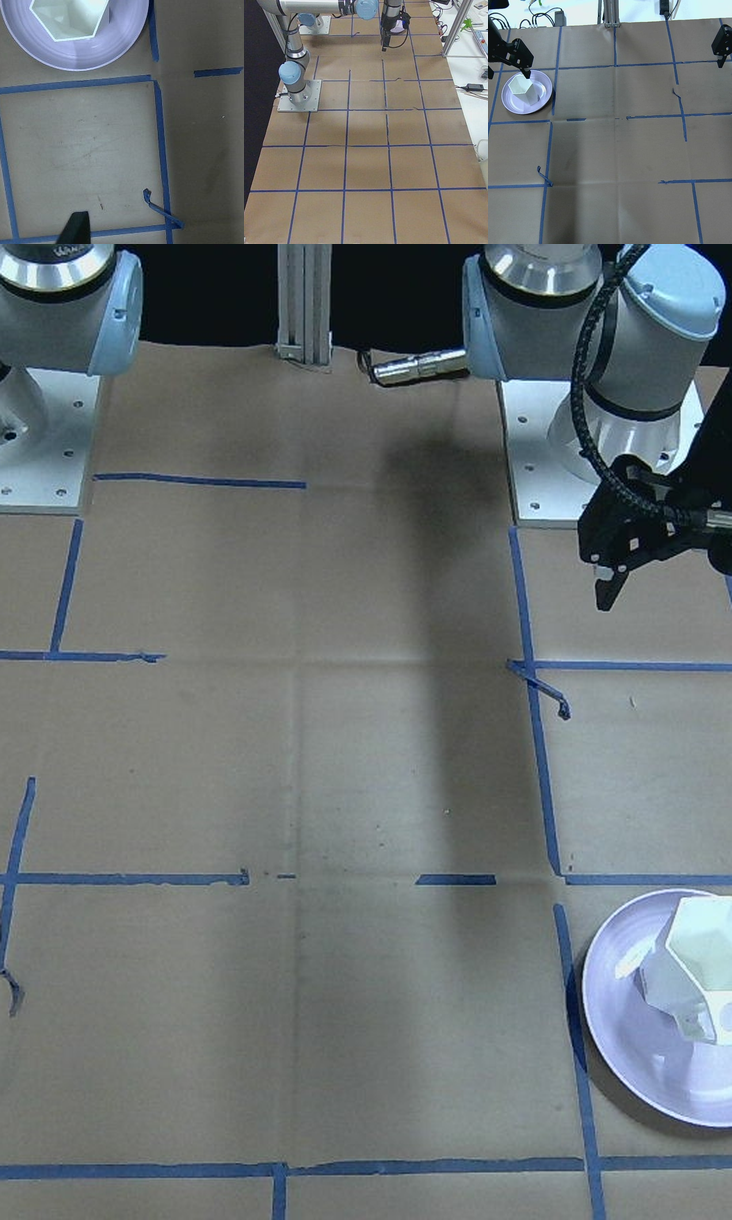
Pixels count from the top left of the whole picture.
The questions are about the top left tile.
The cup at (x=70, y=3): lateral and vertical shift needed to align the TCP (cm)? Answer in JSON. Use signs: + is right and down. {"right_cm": -14.6, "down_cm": -15.8}
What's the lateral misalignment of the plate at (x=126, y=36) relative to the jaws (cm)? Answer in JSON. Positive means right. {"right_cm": -6.8}
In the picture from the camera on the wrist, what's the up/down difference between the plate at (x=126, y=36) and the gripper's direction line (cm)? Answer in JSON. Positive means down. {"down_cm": -11.4}
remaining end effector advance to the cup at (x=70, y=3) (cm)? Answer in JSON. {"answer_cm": 30.6}
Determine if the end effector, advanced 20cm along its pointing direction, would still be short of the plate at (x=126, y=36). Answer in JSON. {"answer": true}
